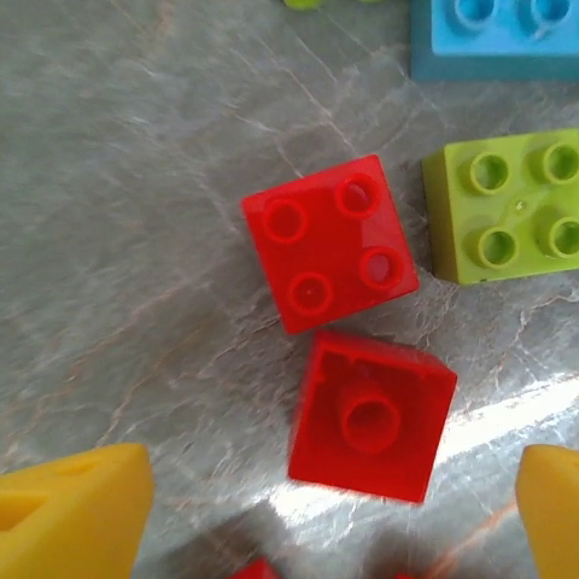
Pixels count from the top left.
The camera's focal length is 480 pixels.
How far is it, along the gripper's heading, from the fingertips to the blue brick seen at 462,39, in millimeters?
46 mm
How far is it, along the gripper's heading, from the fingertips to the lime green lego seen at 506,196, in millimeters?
35 mm
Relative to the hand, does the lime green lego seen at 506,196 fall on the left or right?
right
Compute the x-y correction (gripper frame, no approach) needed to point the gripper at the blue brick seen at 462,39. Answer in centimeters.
2.7 cm right, 7.7 cm up
